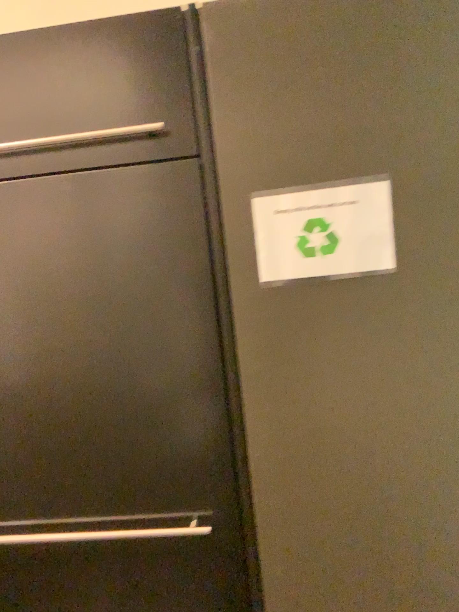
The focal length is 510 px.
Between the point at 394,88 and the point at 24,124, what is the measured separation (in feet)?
1.92

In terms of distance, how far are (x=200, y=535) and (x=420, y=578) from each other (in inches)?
15.0

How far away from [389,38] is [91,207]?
53 centimetres

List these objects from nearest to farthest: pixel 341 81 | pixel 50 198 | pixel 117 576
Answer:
pixel 341 81 < pixel 50 198 < pixel 117 576

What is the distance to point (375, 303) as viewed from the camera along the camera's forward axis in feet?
2.66

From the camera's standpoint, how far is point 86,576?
3.04 ft

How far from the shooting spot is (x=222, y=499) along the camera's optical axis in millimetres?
876

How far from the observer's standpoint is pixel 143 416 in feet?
2.83

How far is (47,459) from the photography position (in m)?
0.90

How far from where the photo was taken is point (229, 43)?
782 mm

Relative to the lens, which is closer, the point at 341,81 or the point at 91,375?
the point at 341,81

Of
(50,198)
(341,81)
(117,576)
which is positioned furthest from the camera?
(117,576)

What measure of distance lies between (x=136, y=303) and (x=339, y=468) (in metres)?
0.44

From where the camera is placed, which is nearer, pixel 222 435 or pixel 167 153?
pixel 167 153

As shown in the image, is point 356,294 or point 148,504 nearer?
point 356,294

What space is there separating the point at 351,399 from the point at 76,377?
463 millimetres

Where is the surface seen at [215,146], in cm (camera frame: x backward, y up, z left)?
(-80, 24, 2)

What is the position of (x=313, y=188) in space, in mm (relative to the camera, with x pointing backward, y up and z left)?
(-793, 172, -132)

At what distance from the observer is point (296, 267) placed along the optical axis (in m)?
0.81

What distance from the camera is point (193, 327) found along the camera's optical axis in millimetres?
839

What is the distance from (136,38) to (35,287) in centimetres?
43

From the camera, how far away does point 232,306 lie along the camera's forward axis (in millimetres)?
834

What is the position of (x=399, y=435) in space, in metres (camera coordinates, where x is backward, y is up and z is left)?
(-0.83, -0.22, -0.28)
